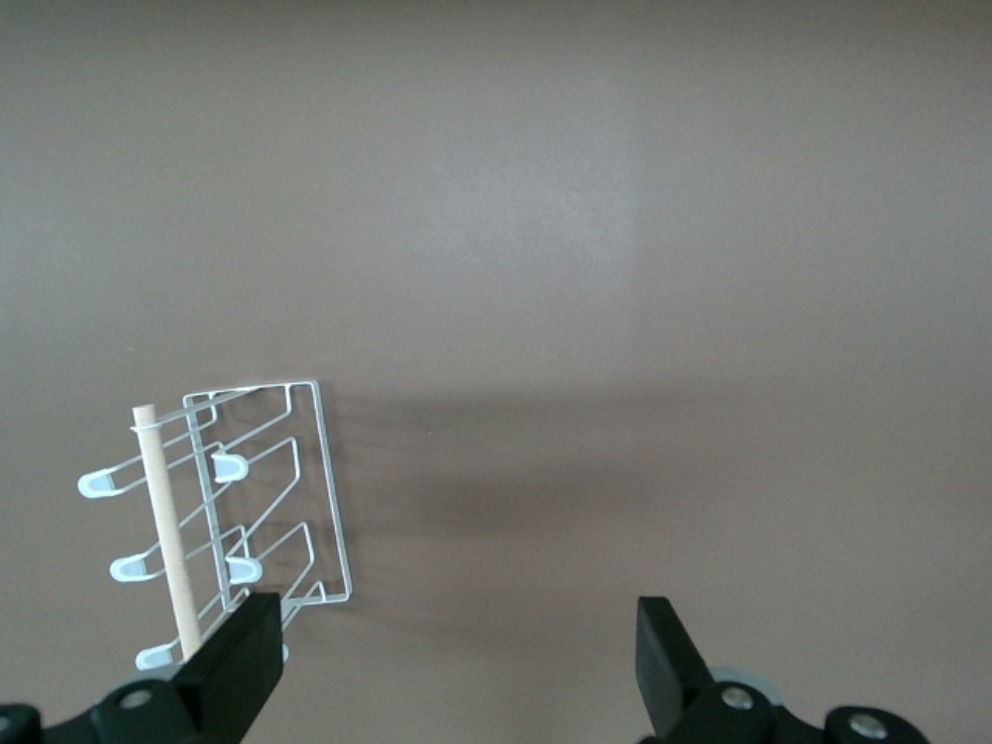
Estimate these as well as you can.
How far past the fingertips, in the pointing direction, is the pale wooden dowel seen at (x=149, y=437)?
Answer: About 10.0 in along the axis.
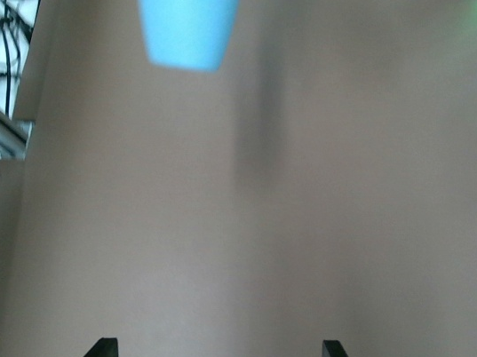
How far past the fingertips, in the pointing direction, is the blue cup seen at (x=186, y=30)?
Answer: About 5.9 in along the axis.
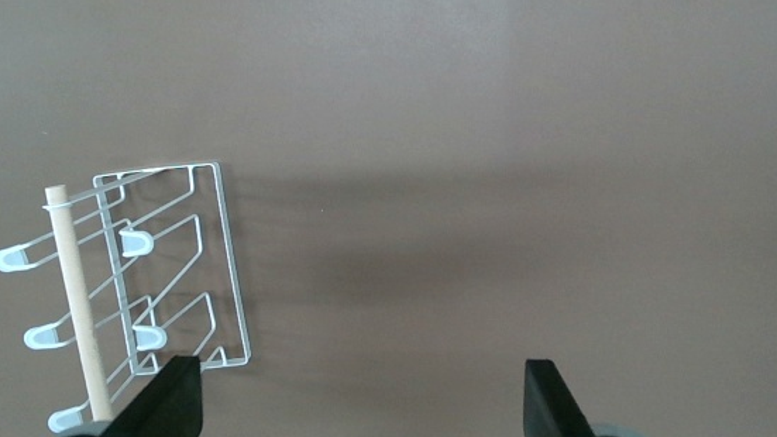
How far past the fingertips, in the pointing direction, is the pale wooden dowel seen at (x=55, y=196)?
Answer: About 9.6 in along the axis.
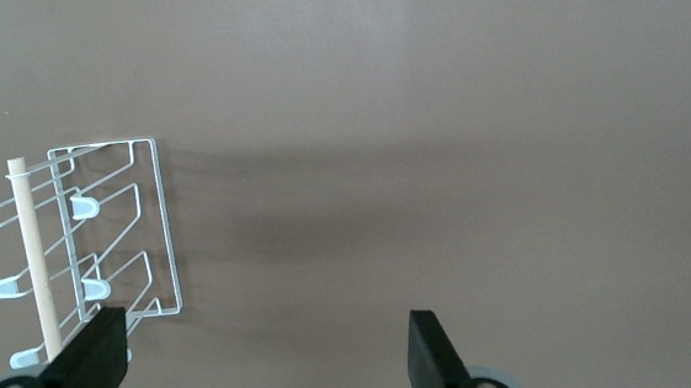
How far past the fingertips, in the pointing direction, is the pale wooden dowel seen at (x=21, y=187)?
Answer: About 9.9 in along the axis.
